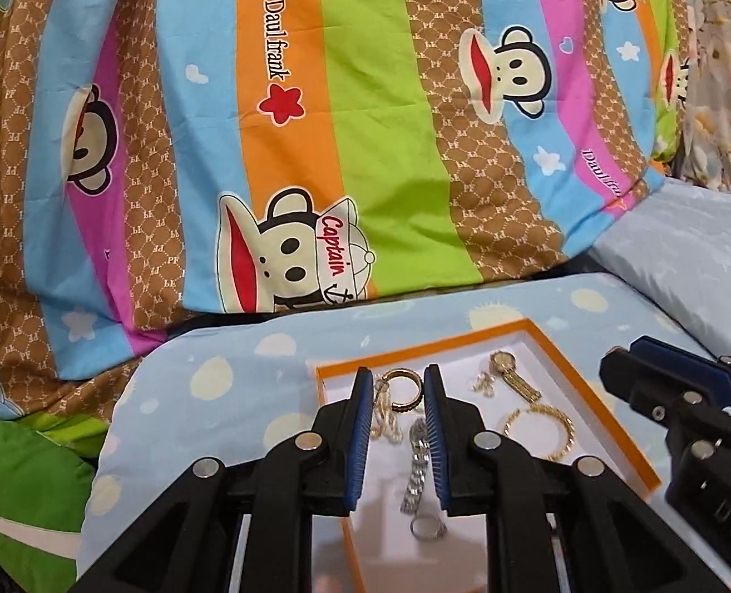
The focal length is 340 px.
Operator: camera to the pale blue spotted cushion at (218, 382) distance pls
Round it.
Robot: 12 in from the camera.
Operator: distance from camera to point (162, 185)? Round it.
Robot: 17 in or so.
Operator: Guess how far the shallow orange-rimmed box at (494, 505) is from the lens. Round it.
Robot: Somewhere near 2 in.
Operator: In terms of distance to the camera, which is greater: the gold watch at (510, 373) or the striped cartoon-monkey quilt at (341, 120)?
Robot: The striped cartoon-monkey quilt is further away.
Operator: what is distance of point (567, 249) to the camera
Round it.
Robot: Depth: 17 in.
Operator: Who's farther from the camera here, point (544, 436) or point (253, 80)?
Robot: It's point (253, 80).
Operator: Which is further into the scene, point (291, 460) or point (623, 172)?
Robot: Point (623, 172) lies farther out.
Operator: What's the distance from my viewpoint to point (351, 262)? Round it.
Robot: The camera is 18 in from point (351, 262).
